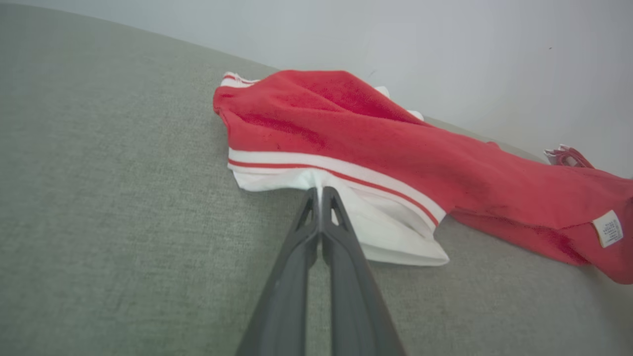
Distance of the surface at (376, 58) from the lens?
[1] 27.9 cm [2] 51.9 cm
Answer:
2
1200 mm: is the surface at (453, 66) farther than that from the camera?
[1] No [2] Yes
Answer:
1
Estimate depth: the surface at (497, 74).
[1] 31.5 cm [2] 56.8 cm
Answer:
2
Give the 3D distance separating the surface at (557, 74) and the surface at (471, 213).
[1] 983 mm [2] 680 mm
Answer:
2
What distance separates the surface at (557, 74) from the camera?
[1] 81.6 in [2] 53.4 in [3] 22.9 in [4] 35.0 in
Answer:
3
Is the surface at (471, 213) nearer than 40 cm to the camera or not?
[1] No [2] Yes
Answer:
2
